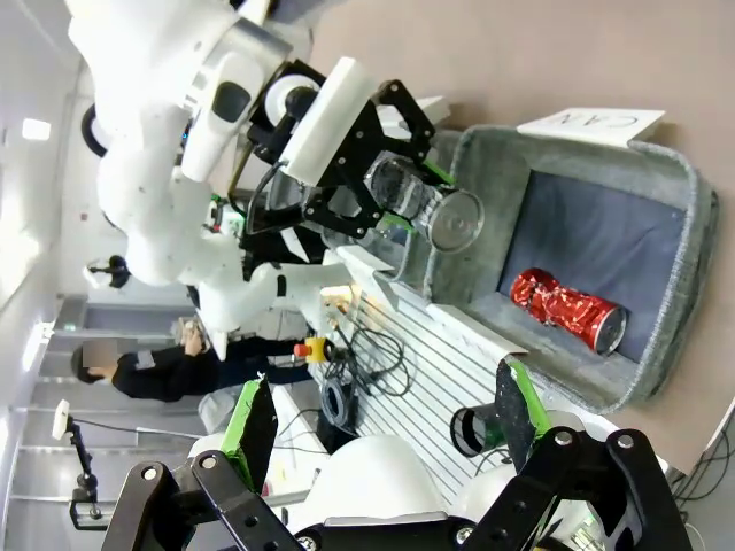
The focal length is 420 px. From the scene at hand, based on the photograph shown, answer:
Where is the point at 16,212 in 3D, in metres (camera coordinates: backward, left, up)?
(-2.790, 3.164, 0.646)

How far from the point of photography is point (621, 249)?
378 millimetres

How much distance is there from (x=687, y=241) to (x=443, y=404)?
63.2 centimetres

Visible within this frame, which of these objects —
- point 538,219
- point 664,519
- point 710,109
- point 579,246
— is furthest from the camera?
point 538,219

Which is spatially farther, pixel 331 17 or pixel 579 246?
pixel 331 17

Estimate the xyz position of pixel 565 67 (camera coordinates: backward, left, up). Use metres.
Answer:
(-0.432, -0.246, 0.271)

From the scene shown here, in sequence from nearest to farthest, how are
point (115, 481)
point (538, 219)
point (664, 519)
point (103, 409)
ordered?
point (664, 519) < point (538, 219) < point (115, 481) < point (103, 409)

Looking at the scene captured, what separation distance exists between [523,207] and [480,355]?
0.33 m

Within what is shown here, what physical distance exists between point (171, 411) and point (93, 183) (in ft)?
10.00

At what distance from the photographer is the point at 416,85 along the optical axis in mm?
691

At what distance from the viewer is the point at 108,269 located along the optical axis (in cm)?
168.7

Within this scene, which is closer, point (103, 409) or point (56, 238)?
point (103, 409)

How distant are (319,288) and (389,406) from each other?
0.34 metres

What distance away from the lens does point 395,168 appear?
35.2 cm

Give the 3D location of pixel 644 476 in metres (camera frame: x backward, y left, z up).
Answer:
(-0.074, -0.064, -0.044)

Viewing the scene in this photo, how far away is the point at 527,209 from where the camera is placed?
0.49 meters

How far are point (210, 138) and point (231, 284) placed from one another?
77.4cm

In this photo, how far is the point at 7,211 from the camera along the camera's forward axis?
8.419ft

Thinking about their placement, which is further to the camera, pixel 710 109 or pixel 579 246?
pixel 579 246

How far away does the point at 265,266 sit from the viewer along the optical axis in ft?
3.39

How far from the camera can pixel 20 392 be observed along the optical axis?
108.36 inches

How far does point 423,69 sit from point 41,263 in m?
4.82

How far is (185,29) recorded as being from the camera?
0.826ft
